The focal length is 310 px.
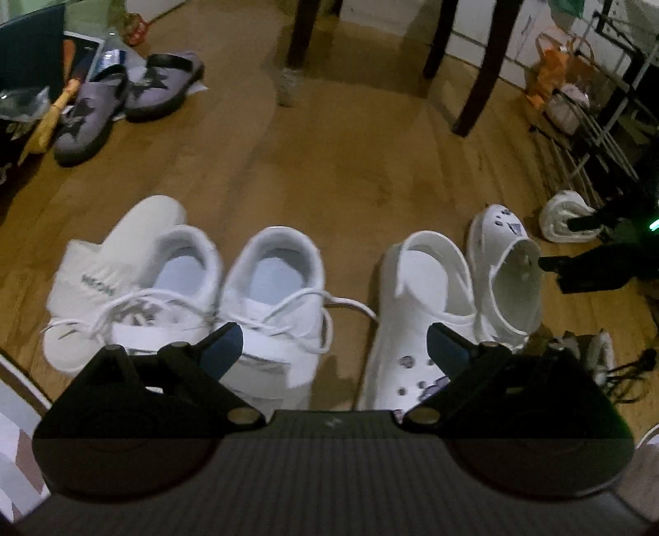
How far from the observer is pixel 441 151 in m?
0.606

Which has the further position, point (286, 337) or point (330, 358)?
point (330, 358)

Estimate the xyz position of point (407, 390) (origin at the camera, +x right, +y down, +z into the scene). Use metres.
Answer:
(0.065, 0.112, 0.248)

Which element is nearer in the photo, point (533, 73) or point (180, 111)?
point (180, 111)

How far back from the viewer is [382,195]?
19.03 inches

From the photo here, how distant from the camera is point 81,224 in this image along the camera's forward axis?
1.107 feet

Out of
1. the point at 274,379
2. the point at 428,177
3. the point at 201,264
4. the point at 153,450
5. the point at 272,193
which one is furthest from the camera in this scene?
the point at 428,177

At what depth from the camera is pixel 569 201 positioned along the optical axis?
0.463 metres

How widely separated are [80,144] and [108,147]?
6.2 cm

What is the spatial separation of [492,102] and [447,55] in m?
0.420

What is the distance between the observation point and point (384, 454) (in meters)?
0.051

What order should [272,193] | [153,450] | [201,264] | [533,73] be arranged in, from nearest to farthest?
1. [153,450]
2. [201,264]
3. [272,193]
4. [533,73]

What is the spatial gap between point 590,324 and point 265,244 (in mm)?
609

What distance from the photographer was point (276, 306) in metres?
0.253

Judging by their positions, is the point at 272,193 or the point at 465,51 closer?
the point at 272,193

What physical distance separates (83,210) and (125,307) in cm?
26.4

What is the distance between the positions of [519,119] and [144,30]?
1399 millimetres

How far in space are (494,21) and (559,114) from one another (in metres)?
0.890

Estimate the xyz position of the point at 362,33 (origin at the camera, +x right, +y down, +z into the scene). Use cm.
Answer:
(12.9, -98.1, 104.8)

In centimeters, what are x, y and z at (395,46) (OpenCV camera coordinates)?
(25.9, -88.6, 102.2)

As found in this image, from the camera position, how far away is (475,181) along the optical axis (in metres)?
0.576

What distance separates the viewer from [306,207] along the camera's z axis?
43.5 centimetres

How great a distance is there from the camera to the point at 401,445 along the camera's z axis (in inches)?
2.08
